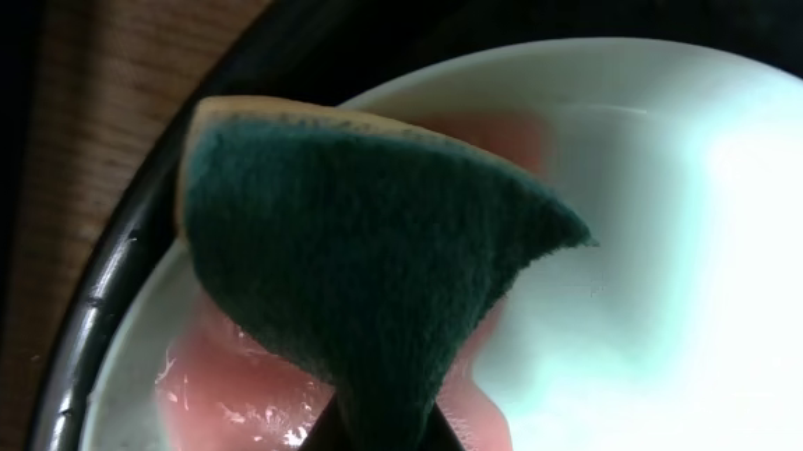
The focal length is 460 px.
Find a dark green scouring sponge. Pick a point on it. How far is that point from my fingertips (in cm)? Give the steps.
Where the fingertips would meet: pixel (378, 412), depth ≈ 9.5 cm
Dark green scouring sponge: pixel (365, 228), depth ≈ 7.2 cm
Forward = object depth - fingertip depth = 7.2 - 9.5 = -2.3 cm
Right of the fingertips ≈ -0.2 cm
Down from the fingertips ≈ -3.8 cm
Straight-line distance = sqrt(forward^2 + right^2 + down^2) = sqrt((-2.3)^2 + (-0.2)^2 + (-3.8)^2) = 4.4 cm
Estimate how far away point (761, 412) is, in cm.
11.3
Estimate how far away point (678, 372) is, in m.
0.111
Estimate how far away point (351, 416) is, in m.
0.075
